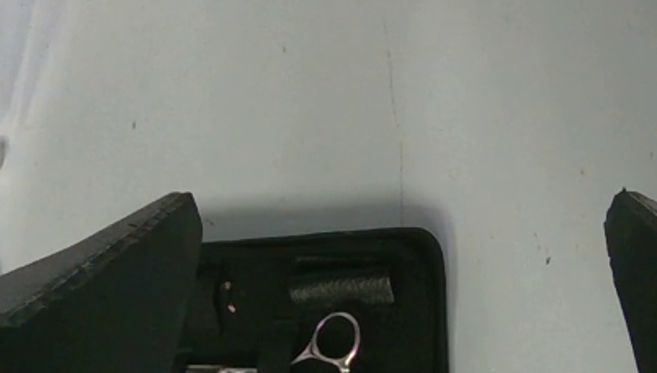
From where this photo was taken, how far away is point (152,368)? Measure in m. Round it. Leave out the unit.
0.13
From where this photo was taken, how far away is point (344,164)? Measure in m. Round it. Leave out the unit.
0.37
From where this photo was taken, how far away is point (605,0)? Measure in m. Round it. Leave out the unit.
0.32
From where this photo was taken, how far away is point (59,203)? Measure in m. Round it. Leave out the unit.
0.48
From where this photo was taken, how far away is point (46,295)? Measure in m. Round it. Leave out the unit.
0.09
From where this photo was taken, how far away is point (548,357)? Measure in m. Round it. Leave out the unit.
0.30
